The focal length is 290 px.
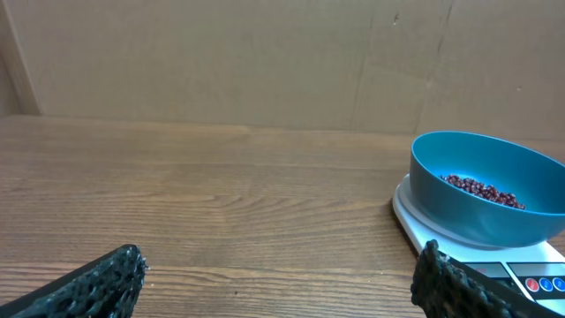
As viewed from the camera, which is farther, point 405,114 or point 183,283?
point 405,114

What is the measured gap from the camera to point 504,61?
57.0 centimetres

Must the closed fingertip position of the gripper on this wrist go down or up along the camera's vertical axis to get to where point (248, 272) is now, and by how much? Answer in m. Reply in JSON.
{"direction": "down", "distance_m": 0.080}

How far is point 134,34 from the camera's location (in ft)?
1.732

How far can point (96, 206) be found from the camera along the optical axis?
0.361m

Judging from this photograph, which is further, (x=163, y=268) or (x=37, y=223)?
(x=37, y=223)

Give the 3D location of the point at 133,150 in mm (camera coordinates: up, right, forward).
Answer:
(16, -256, 488)

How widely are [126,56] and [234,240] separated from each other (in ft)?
1.442

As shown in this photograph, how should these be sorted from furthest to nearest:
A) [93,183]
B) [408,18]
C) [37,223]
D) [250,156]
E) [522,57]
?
[522,57]
[408,18]
[250,156]
[93,183]
[37,223]

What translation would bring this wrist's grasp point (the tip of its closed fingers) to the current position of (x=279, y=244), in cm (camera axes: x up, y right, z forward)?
(-6.2, -0.4, 23.1)

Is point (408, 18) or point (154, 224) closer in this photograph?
point (154, 224)

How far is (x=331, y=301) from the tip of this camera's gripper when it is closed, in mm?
204

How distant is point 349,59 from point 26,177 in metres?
0.564

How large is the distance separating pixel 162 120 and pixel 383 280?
1.715ft

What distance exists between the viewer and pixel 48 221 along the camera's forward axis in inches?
13.12

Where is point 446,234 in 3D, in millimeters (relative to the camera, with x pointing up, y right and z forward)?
(-79, 173, 302)

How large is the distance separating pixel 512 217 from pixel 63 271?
421 mm

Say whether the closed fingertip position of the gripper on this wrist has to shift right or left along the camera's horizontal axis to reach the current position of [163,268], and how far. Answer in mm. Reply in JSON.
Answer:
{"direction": "left", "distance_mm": 120}

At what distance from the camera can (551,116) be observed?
2.065ft

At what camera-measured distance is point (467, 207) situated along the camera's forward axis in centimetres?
26.6

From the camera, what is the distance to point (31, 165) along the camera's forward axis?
0.431 metres

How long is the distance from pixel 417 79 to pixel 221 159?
1.390ft

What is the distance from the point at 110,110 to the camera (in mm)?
597

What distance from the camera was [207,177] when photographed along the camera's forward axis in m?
0.435

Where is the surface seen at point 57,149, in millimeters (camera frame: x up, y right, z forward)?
(17, -378, 475)

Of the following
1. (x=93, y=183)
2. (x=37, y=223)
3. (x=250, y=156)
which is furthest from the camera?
(x=250, y=156)

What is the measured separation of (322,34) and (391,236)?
0.384 metres
